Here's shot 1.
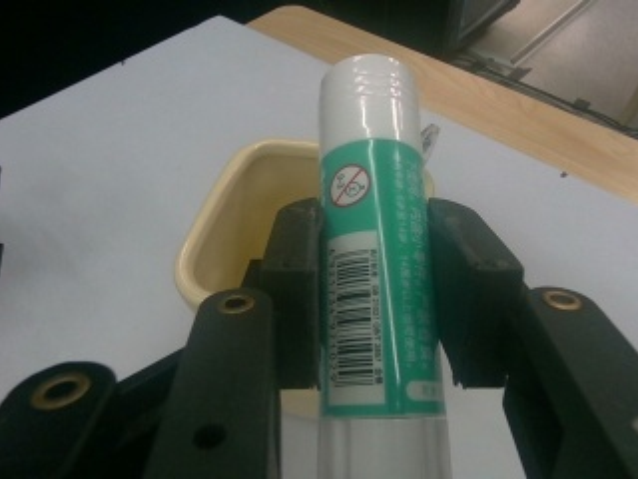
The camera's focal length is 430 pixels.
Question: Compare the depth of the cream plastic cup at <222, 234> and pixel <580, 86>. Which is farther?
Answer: Pixel <580, 86>

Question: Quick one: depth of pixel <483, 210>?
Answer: 0.291 m

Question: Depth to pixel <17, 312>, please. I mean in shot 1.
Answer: 0.269 m

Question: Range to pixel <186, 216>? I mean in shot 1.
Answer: 0.307 m

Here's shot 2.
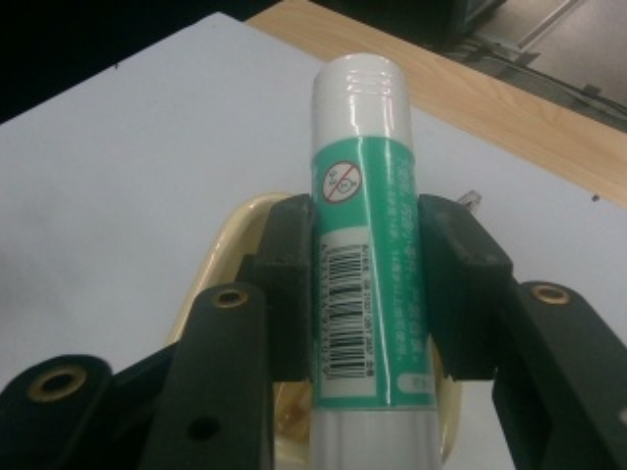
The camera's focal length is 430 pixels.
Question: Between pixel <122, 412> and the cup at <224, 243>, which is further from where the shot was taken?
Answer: The cup at <224, 243>

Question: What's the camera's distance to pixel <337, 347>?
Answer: 0.084 m

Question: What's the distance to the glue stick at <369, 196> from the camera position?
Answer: 0.093 m

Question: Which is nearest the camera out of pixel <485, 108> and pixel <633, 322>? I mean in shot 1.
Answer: Pixel <633, 322>

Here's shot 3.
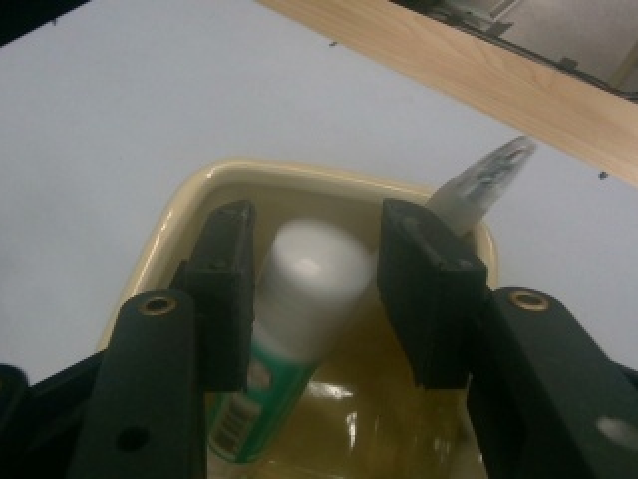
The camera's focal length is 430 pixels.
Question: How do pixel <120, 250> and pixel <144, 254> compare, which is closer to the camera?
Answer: Pixel <144, 254>

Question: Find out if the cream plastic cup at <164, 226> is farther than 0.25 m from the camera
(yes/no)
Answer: No

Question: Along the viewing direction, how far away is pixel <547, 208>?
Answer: 0.247 m

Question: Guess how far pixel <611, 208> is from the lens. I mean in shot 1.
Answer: 0.284 m

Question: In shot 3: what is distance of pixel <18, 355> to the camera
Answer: 0.194 m

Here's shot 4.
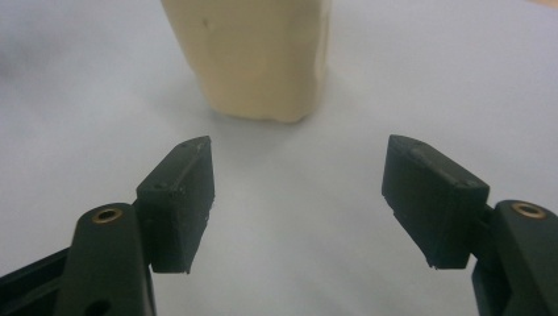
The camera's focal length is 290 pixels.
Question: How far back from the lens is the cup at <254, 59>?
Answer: 0.150 m

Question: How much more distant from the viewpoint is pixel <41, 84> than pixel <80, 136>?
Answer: 0.036 m

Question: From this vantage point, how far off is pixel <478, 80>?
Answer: 0.208 m

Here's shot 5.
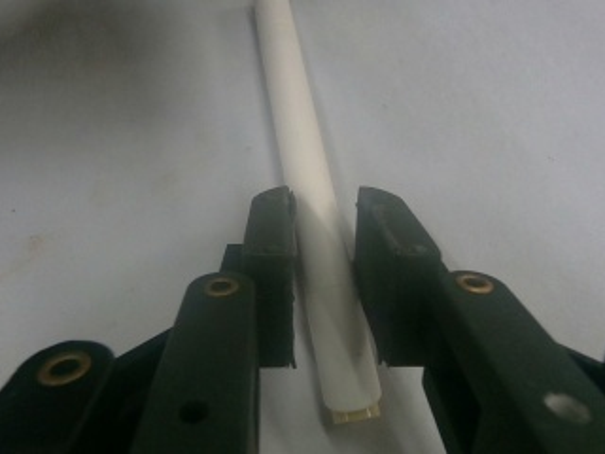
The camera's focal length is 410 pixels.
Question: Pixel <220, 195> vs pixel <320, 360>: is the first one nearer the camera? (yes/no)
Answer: No

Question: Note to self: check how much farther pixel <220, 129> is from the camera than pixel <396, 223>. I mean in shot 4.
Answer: 0.045 m

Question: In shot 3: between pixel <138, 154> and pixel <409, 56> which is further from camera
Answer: Pixel <409, 56>

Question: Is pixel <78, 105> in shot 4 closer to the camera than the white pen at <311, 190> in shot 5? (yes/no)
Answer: No

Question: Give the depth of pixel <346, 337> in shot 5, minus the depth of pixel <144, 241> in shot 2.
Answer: -0.194 m

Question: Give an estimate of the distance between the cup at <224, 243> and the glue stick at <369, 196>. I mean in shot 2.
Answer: 0.064 m

